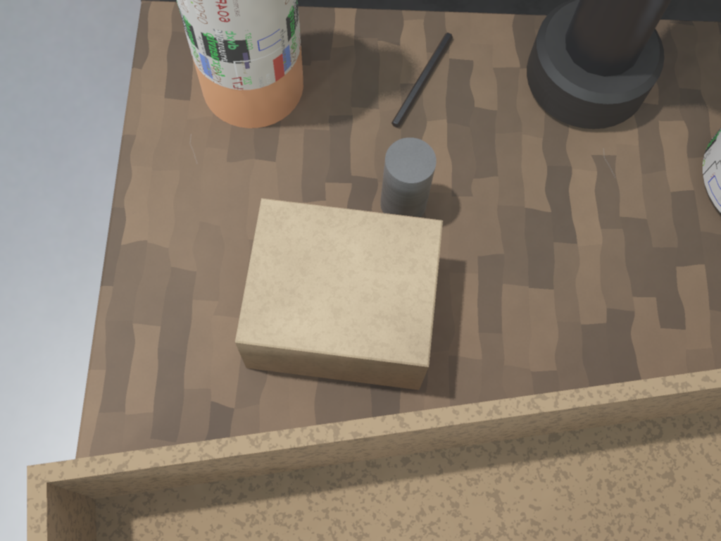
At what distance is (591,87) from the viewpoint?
454 millimetres

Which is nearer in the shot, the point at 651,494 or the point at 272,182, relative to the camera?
the point at 651,494

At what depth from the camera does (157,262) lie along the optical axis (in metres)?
0.449

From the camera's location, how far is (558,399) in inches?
13.86

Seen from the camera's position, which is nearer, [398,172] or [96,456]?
[96,456]

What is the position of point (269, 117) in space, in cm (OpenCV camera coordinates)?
(-5.2, -8.8, 47.3)

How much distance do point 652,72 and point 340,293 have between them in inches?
8.69

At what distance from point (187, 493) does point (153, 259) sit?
127 mm

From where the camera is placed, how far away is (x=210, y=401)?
42.3 cm

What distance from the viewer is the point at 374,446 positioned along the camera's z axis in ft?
1.225

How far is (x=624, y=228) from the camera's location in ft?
1.520

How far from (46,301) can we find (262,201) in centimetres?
104.0

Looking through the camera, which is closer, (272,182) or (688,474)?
(688,474)

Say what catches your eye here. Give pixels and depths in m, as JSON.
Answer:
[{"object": "cylinder", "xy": [408, 177], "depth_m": 0.414}, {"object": "box", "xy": [340, 294], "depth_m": 0.392}]

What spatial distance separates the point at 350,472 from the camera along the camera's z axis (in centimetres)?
41.0

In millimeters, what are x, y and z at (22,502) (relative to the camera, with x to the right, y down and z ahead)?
(-503, 345, 1226)

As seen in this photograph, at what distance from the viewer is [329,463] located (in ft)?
1.321

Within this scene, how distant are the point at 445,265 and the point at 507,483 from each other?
0.120m
